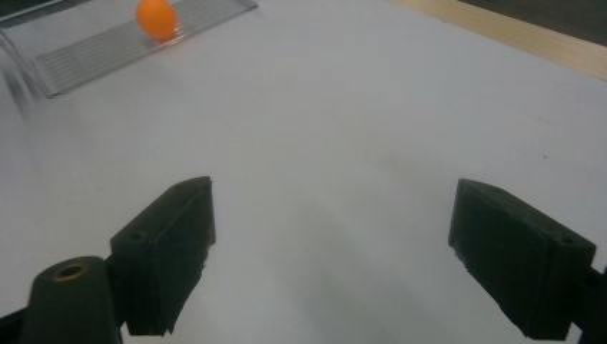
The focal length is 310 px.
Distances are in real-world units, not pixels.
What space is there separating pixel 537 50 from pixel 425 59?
12.7cm

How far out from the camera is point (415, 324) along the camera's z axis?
15.9 centimetres

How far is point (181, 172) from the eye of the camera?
0.758 ft

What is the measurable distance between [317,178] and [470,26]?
286 mm

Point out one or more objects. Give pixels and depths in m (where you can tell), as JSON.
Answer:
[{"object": "long clear plastic tray", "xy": [93, 50]}, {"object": "orange ball", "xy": [156, 17], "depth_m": 0.325}]

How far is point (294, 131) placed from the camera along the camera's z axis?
9.81 inches

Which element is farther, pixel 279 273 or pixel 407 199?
pixel 407 199

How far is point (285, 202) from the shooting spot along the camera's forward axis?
20.9 cm

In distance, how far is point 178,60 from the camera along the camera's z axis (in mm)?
323

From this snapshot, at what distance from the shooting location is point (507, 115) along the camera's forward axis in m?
0.243

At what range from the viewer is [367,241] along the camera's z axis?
188 mm

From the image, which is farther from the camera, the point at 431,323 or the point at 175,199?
the point at 431,323

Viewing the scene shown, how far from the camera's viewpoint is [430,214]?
0.643 ft

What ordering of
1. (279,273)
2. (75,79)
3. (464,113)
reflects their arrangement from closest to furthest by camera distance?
(279,273) < (464,113) < (75,79)

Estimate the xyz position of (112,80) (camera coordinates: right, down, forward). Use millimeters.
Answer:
(-190, -91, 309)

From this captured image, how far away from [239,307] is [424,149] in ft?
0.538

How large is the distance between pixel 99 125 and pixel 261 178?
16.1cm

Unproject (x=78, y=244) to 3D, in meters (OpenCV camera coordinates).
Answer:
(-0.146, 0.047, 0.200)
